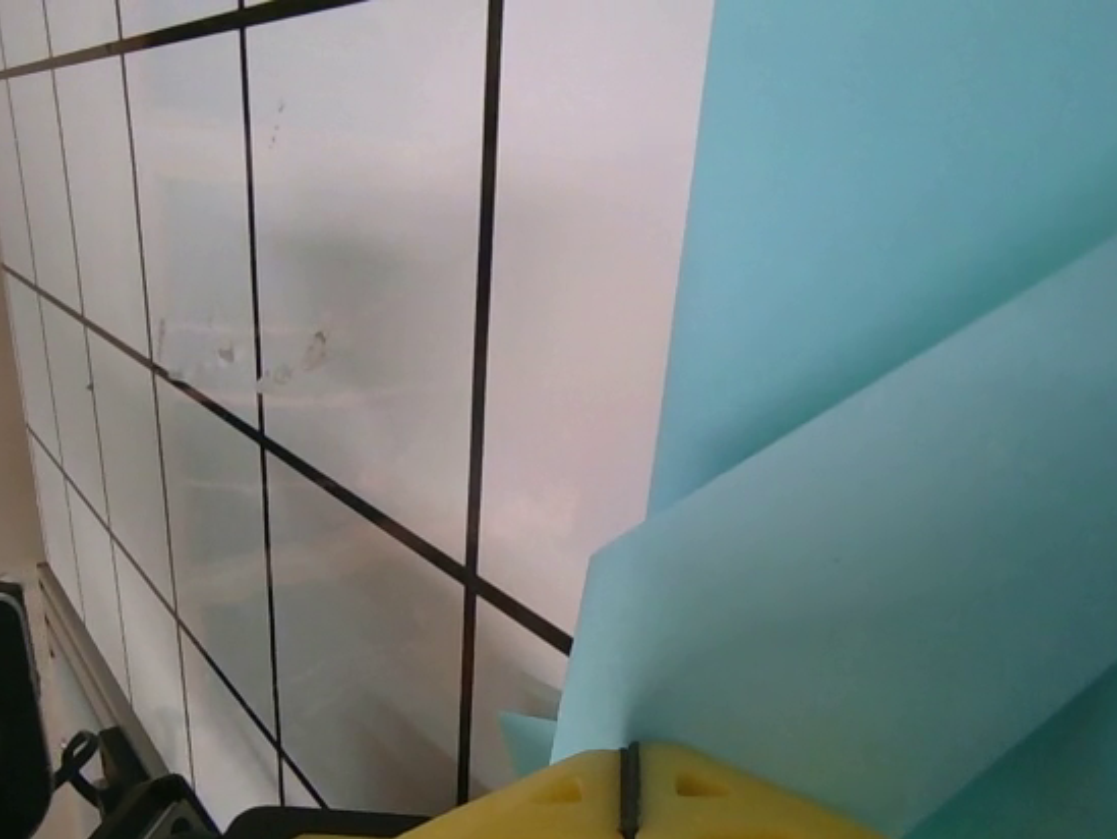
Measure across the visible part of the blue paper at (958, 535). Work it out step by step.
Real size: about 3.3 cm
Edges: (869, 388), (1061, 705)
Size in the image = sqrt((1061 - 869)^2 + (705 - 388)^2) = 371 px
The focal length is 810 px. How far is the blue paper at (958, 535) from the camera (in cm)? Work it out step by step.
Distance from the camera = focal length * real size / size in the image = 810 * 3.3 / 371 = 7.2 cm
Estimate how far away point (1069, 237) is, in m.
0.07
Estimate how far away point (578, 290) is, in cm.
11.5
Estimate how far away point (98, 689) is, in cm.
47.6
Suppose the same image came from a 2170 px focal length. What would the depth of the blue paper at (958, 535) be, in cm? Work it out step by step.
Distance from the camera = focal length * real size / size in the image = 2170 * 3.3 / 371 = 19.3 cm
